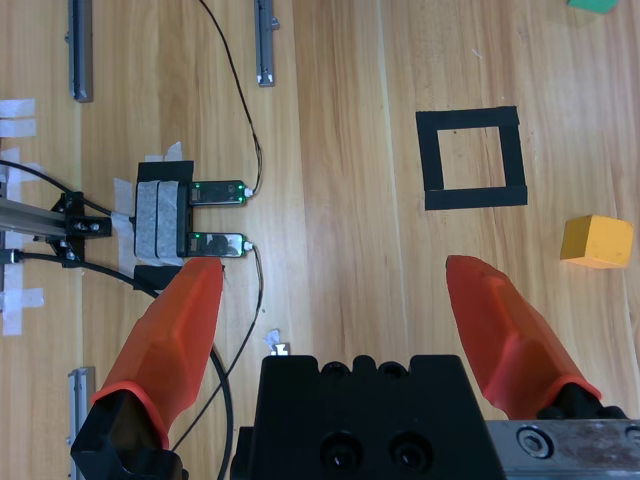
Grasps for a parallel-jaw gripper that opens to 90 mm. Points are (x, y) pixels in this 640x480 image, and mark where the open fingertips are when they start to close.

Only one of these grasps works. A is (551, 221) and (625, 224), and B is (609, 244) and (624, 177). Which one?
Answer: A

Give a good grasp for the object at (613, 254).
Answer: [[584, 276], [588, 212]]

